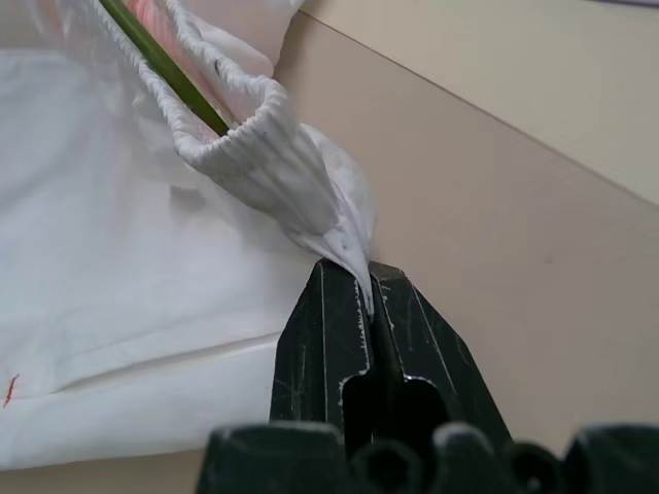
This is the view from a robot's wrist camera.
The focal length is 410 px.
In this image, the depth of the point at (333, 296) is roughly 0.069 m.
In this image, the depth of the point at (621, 452) is roughly 0.046 m.
In this image, the depth of the point at (90, 267) is roughly 0.180 m.
In this image, the depth of the point at (73, 104) is roughly 0.234 m.
